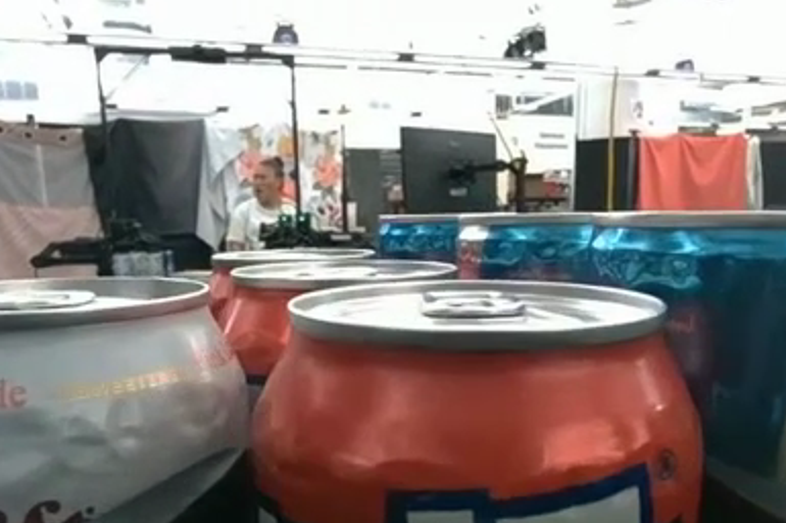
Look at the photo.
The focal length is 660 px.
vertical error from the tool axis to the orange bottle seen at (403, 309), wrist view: can't see any orange bottle
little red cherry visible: no
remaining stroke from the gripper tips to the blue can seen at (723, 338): 0.006m
